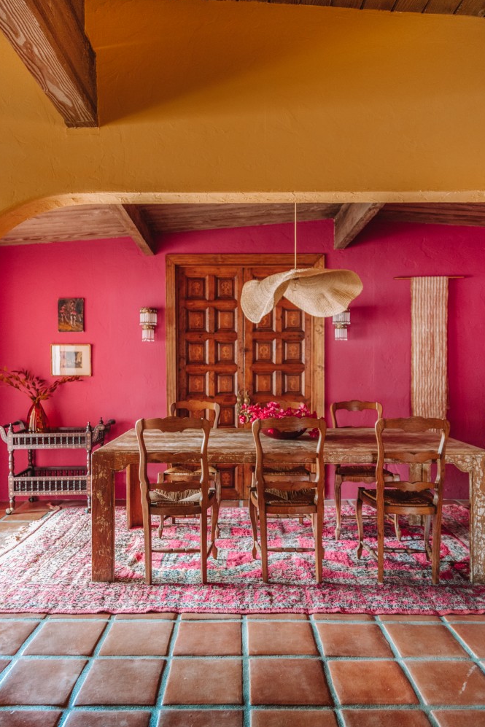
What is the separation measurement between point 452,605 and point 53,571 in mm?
2546

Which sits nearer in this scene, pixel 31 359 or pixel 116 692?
pixel 116 692

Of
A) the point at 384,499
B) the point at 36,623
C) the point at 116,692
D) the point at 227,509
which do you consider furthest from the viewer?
the point at 227,509

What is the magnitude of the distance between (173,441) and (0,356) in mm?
2688

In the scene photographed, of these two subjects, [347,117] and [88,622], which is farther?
[88,622]

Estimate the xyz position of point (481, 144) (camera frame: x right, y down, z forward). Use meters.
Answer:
(1.09, -1.00, 2.21)

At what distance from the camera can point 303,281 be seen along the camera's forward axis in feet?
10.5

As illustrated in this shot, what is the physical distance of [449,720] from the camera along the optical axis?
1.92 m

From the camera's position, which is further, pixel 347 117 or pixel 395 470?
pixel 395 470

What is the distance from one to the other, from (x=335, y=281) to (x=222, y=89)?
138cm

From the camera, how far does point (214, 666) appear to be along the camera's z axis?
226 cm

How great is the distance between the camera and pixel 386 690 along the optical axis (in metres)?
2.10

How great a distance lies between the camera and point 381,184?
2.20 metres

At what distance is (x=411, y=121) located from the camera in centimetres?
222

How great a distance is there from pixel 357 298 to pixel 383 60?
10.1ft

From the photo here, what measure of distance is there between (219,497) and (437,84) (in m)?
2.99

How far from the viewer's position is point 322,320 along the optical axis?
520 cm

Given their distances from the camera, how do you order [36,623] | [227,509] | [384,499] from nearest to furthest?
[36,623] < [384,499] < [227,509]

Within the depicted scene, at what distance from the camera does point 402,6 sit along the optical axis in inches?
87.0

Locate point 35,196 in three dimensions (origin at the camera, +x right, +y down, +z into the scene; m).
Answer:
(-0.90, -0.72, 2.11)

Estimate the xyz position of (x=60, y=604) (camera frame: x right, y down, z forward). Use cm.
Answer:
(-106, 141, 285)

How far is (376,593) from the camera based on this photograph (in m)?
2.97

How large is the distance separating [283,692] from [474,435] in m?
3.93
